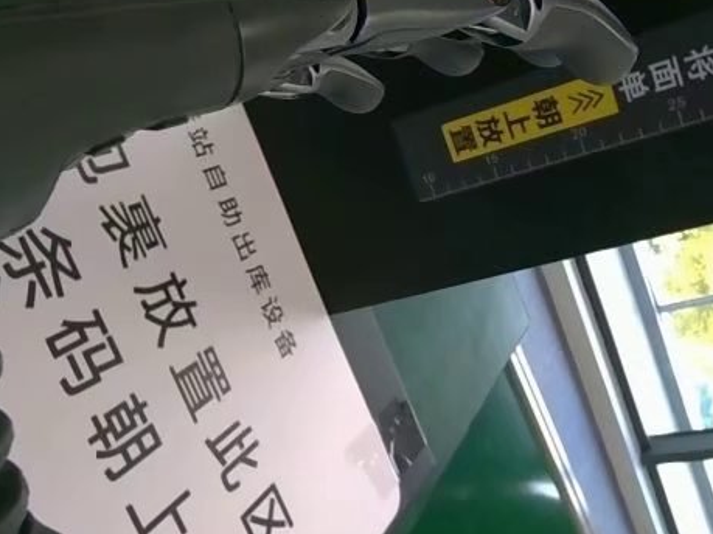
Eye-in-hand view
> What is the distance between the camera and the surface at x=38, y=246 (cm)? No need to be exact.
About 26 cm.
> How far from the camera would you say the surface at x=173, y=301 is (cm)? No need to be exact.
About 30 cm.
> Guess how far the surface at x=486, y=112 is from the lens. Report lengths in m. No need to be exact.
About 0.30 m.
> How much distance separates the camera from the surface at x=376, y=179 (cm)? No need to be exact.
About 34 cm.
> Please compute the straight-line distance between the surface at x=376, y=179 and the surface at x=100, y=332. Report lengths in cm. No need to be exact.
About 15 cm.
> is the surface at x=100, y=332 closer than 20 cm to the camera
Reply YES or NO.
NO.
